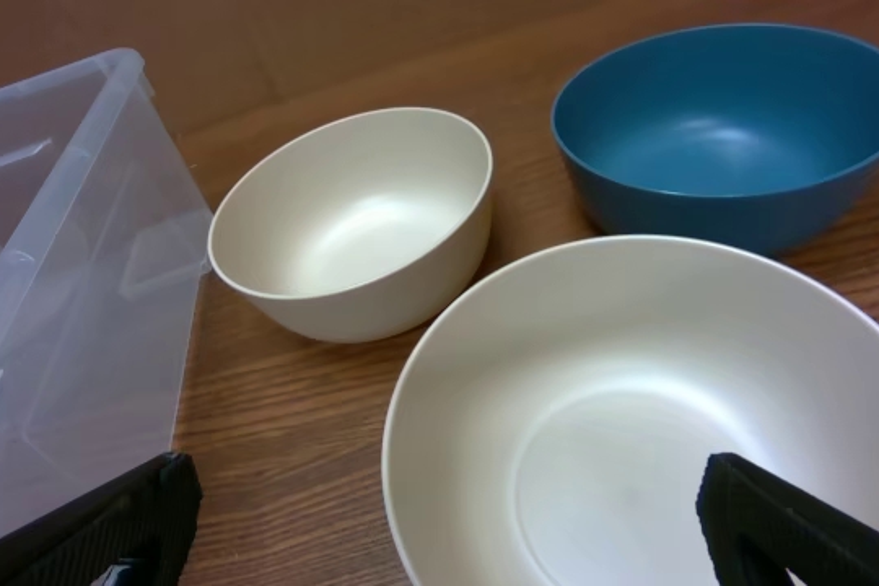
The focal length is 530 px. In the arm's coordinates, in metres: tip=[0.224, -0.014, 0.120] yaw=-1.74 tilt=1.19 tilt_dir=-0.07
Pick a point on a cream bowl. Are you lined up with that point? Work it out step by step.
Cream bowl: pixel (643, 352)
Going straight down, the gripper lands: below the image
Gap right in the image ≈ 0.066 m
Gap up in the image ≈ 0.107 m
Image right, in the arm's axes = (cos(yaw), sin(yaw)) = (cos(-1.74), sin(-1.74)) = (-0.168, -0.986)
Image up, in the arm's axes = (-sin(yaw), cos(yaw)) = (0.986, -0.168)
Move = gap right × image right + gap up × image up = 0.066 × (-0.168, -0.986) + 0.107 × (0.986, -0.168) = (0.094, -0.083) m
Goal = tip + move = (0.224, -0.014) + (0.094, -0.083) = (0.318, -0.097) m
Distance to move = √(0.094² + (-0.083)²) = 0.125 m
Lined up (within 0.02 m)? 0.125 ≥ 0.02, so no
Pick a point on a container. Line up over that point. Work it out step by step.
Container: pixel (67, 214)
Going straight down, the gripper lands: below the image
Gap right in the image ≈ -0.171 m
Gap up in the image ≈ 0.137 m
Image right, in the arm's axes = (cos(yaw), sin(yaw)) = (cos(-1.74), sin(-1.74)) = (-0.168, -0.986)
Image up, in the arm's axes = (-sin(yaw), cos(yaw)) = (0.986, -0.168)
Move = gap right × image right + gap up × image up = -0.171 × (-0.168, -0.986) + 0.137 × (0.986, -0.168) = (0.164, 0.146) m
Goal = tip + move = (0.224, -0.014) + (0.164, 0.146) = (0.388, 0.132) m
Distance to move = √(0.164² + 0.146²) = 0.220 m
Lined up to begin with (within 0.02 m)? 0.220 ≥ 0.02, so no
